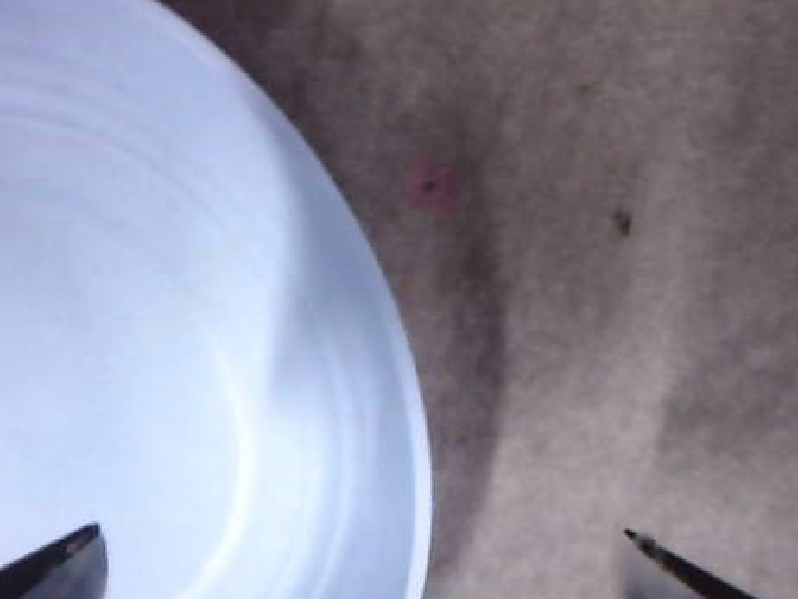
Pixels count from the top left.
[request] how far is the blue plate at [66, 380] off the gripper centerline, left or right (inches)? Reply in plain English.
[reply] Best guess: 2.9 inches left.
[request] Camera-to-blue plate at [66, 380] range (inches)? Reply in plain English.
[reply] Roughly 7.4 inches.
